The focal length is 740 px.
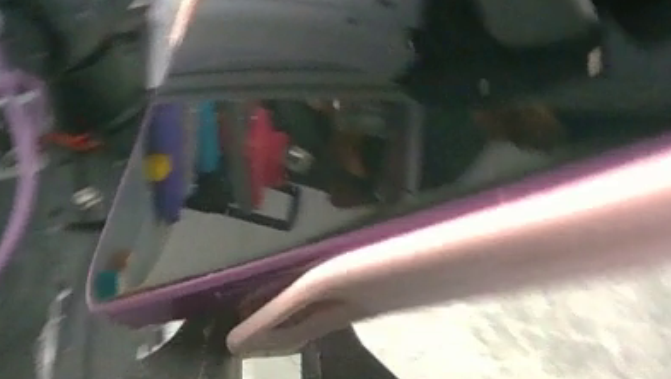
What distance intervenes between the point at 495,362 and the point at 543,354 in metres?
0.03

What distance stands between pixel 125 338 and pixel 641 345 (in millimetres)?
282

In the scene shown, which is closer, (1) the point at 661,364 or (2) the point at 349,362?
(2) the point at 349,362

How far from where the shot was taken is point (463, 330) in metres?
0.41

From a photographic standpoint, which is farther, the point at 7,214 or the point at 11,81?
the point at 11,81

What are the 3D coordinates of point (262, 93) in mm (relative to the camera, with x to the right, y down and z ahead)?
(-11, -14, 107)

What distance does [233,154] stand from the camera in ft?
0.35

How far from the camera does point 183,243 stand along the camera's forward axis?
0.11m

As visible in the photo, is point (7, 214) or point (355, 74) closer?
point (355, 74)

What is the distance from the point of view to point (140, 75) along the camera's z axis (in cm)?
49.7

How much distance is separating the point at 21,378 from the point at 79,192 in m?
0.12

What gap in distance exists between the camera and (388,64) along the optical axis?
88mm

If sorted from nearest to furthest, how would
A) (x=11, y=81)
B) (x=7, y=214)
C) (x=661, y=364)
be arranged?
1. (x=661, y=364)
2. (x=7, y=214)
3. (x=11, y=81)

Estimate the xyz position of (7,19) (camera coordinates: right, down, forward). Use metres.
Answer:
(-0.179, -0.092, 0.397)

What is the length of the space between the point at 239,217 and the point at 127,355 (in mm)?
335

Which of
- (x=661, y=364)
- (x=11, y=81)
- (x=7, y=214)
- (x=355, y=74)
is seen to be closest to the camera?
(x=355, y=74)

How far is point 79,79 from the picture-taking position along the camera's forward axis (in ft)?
1.48

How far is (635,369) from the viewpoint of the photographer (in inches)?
15.33

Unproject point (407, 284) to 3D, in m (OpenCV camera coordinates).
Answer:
(0.007, 0.010, 0.077)

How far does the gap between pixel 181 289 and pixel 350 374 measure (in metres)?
0.03

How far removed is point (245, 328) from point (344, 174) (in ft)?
0.09

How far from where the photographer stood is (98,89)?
46.5 cm

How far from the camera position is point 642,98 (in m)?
0.06
